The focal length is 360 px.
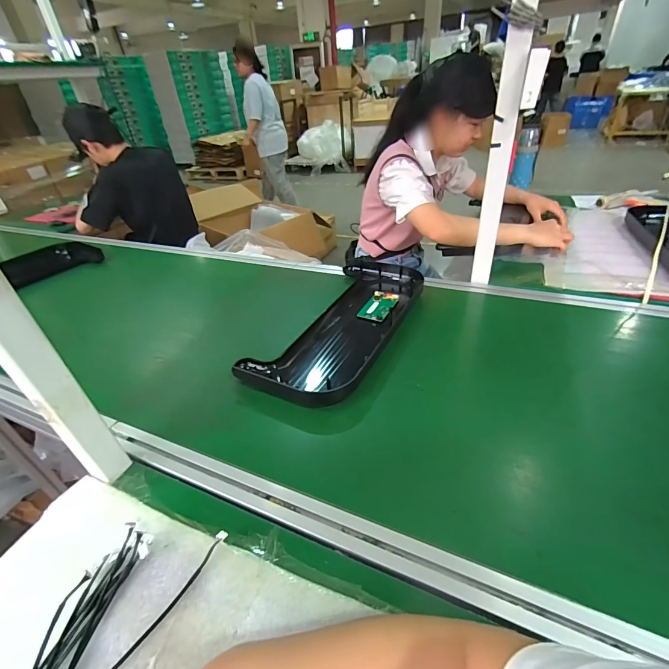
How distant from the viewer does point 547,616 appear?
0.355m

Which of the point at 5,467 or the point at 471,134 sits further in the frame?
the point at 5,467

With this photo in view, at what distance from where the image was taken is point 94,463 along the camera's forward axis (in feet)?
1.587

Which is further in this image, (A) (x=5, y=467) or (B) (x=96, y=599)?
(A) (x=5, y=467)

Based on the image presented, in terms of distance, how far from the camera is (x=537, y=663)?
0.226m

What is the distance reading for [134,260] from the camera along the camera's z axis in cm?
127.0

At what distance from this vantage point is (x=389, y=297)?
847 mm

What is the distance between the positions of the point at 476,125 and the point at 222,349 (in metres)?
0.989

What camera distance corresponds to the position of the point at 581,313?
0.787m

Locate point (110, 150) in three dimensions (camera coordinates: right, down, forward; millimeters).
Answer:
(-1026, -844, 1638)

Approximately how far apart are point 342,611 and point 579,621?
23.2 centimetres

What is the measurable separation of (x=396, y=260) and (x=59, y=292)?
117.2cm

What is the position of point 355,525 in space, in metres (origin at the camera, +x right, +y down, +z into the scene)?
(0.026, 0.237, 0.442)

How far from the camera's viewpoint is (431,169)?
43.12 inches

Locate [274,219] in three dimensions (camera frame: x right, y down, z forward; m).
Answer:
(-0.414, -0.798, 2.470)

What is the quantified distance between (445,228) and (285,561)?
0.837 m

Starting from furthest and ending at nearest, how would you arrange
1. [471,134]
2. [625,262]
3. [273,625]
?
[471,134] > [625,262] > [273,625]

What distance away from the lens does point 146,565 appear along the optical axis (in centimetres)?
40.4

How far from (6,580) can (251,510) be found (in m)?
0.290

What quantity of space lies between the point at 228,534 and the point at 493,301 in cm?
75.2

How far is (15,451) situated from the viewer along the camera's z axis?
102.6cm

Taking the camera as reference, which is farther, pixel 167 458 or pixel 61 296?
pixel 61 296

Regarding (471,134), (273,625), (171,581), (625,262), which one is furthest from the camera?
(471,134)
